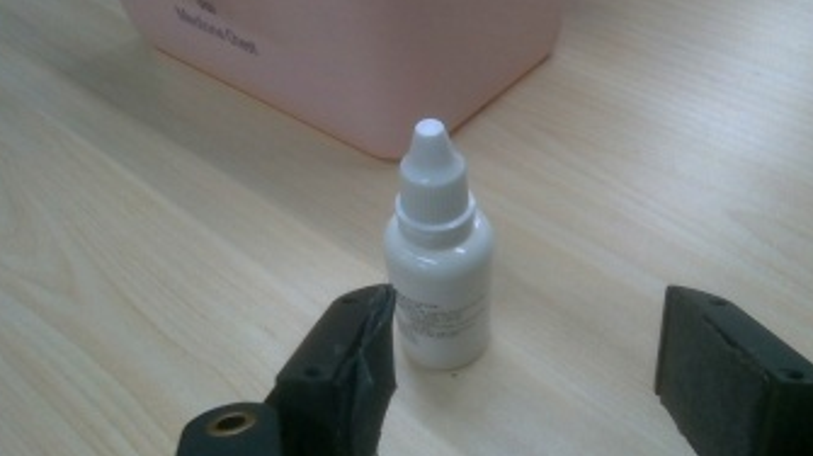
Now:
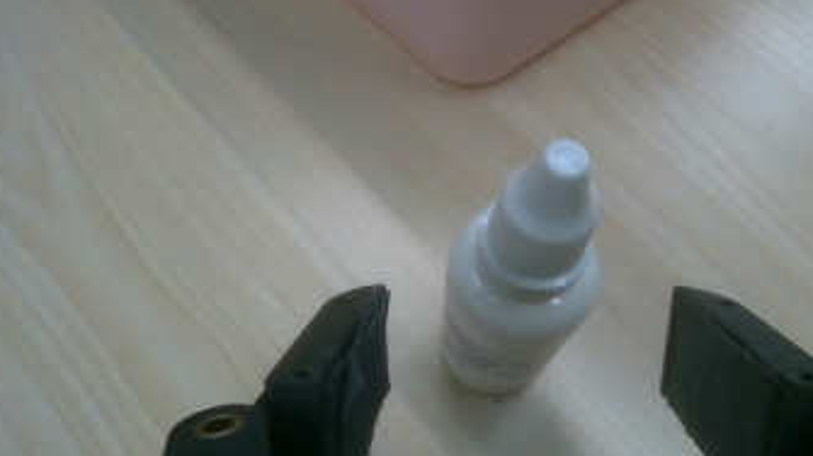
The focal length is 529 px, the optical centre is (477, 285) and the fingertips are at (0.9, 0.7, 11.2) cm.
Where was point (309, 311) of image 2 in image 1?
[296, 336]
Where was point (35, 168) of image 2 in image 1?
[62, 274]
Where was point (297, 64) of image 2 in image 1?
[263, 170]
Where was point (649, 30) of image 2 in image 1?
[531, 104]
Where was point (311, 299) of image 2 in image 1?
[294, 329]
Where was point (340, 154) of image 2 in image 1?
[304, 225]
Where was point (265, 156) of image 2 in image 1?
[247, 237]
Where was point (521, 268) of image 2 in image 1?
[428, 218]
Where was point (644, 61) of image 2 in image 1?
[533, 126]
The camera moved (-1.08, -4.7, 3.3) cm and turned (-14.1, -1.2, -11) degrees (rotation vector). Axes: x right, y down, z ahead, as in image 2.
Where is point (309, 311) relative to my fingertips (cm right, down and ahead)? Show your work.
Same point in image 1: (296, 336)
Lens distortion: small
Without the rotation = (296, 336) rotated by (14.1, 1.2, 11) degrees = (312, 171)
Parallax in y = 171 - 311 = -140 px
Pixels from centre = 171 - 285 = -114 px
Depth = (focal length · move down - pixels from centre · move ahead) / parallax = (529 · (-4.7) - (-114) · 3.3) / (-140) = (-2486.3 - (-376.2)) / (-140) = -2110.1 / (-140) = 15.1 cm
Right of the camera = (x - centre x) · depth / focal length = (309 - 477) · 15.1 / 529 = -4.8 cm
Down from the camera = (y - centre y) · depth / focal length = (311 - 285) · 15.1 / 529 = 0.7 cm
Offset = (right, down, depth) - fingertips = (-4.8, 0.7, 15.1) - (0.9, 0.7, 11.2) = (-5.7, 0.0, 3.9) cm
Between the fingers? no
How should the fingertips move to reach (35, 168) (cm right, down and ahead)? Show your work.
Same point in image 1: (62, 274)
Lens distortion: small
Without the rotation = (62, 274) rotated by (14.1, 1.2, 11) degrees = (80, 60)
Parallax in y = 60 - 168 = -108 px
Pixels from centre = 60 - 285 = -225 px
Depth = (focal length · move down - pixels from centre · move ahead) / parallax = (529 · (-4.7) - (-225) · 3.3) / (-108) = (-2486.3 - (-742.5)) / (-108) = -1743.8 / (-108) = 16.1 cm
Right of the camera ≈ -13.6 cm
Down from the camera ≈ -3.6 cm
Offset = (right, down, depth) - fingertips = (-13.6, -3.6, 16.1) - (0.9, 0.7, 11.2) = (-14.5, -4.3, 4.9) cm
Between the fingers? no
